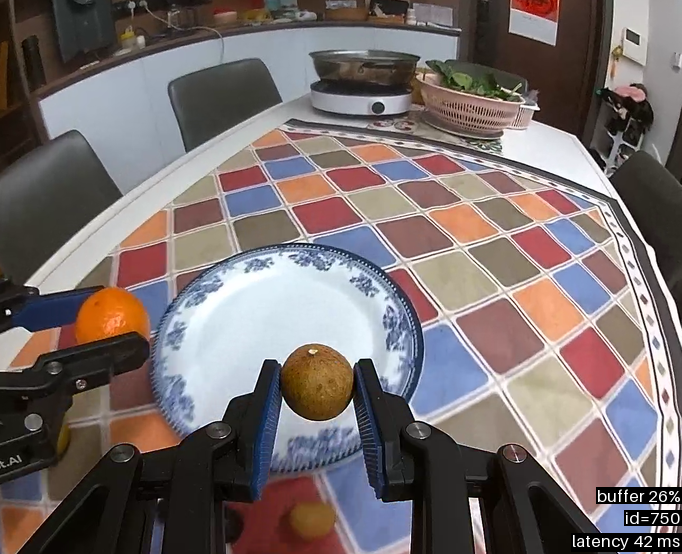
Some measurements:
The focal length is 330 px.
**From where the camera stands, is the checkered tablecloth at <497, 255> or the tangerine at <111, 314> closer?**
the tangerine

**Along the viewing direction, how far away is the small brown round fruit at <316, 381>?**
roughly 4.0 inches

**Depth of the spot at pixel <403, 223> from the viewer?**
roughly 14.8 inches

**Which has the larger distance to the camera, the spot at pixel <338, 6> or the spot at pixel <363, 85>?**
the spot at pixel <338, 6>

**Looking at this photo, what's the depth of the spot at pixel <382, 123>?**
roughly 25.7 inches

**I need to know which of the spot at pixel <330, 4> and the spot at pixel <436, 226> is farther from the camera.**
the spot at pixel <330, 4>

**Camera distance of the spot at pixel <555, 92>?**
roughly 61.2 inches

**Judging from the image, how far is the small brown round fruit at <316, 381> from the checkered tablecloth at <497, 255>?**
roughly 12.0 inches

